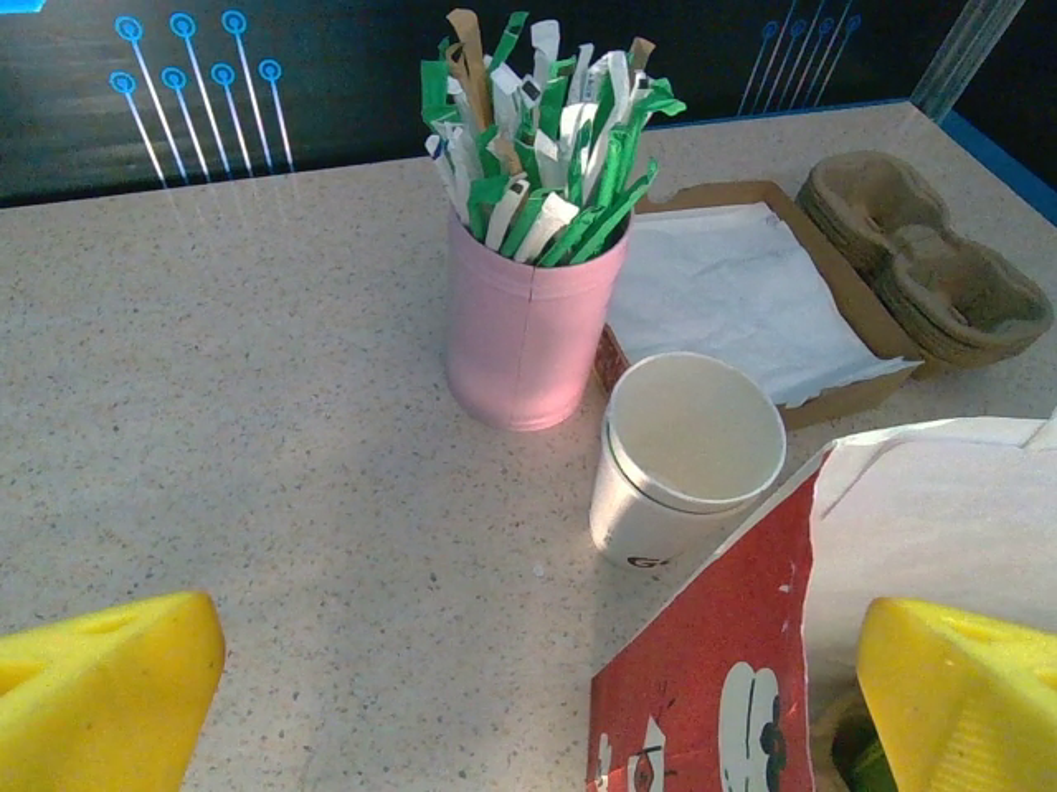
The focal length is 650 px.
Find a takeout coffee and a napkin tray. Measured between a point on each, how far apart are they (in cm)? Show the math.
Takeout coffee: at (686, 454), depth ~ 38.5 cm
Napkin tray: at (735, 289), depth ~ 50.9 cm
Difference in the image plane ~ 13.8 cm
Depth difference = 50.9 - 38.5 = 12.4 cm
Distance = sqrt(difference in the image plane**2 + depth difference**2) = sqrt(13.8**2 + 12.4**2) = 18.6 cm
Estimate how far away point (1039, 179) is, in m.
0.73
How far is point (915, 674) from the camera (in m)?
0.08
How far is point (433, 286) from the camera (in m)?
0.52
